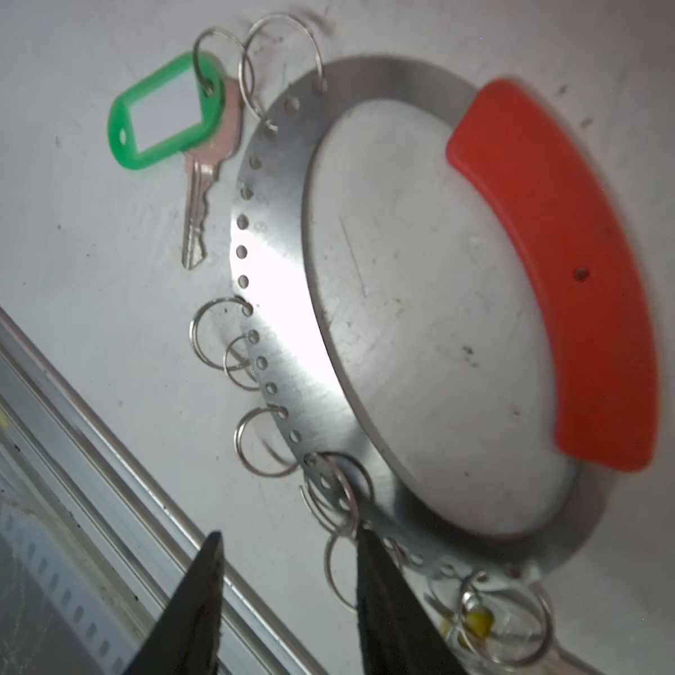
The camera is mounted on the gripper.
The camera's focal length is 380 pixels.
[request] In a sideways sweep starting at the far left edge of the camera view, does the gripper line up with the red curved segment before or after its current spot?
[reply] After.
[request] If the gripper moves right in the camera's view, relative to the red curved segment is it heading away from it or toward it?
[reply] Toward it.
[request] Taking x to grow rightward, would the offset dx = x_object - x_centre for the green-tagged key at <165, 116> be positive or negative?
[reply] Negative.
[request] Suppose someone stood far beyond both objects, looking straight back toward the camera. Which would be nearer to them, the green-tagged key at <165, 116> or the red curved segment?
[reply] The green-tagged key.
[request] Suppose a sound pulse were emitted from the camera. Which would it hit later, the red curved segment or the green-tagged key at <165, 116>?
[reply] The green-tagged key.
